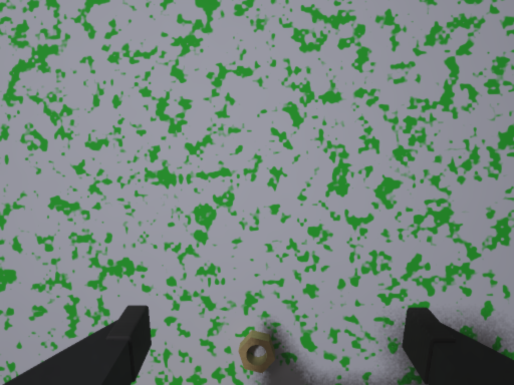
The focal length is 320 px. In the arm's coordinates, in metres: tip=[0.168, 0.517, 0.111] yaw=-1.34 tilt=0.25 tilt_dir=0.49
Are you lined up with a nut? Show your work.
Nut: pixel (253, 360)
Going straight down, the gripper lands at: (277, 265)
Gap right in the picture ≈ -0.014 m
Gap up in the picture ≈ -0.056 m
Picture right, in the arm's axes = (cos(yaw), sin(yaw)) = (cos(-1.34), sin(-1.34)) = (0.229, -0.973)
Picture up, in the arm's axes = (-sin(yaw), cos(yaw)) = (0.973, 0.229)
Move = gap right × picture right + gap up × picture up = -0.014 × (0.229, -0.973) + (-0.056) × (0.973, 0.229) = (-0.058, 0.001) m
New position = tip + move = (0.168, 0.517) + (-0.058, 0.001) = (0.110, 0.518) m
Distance to move = √((-0.058)² + 0.001²) = 0.058 m
Lined up (within 0.02 m)? 0.058 ≥ 0.02, so no
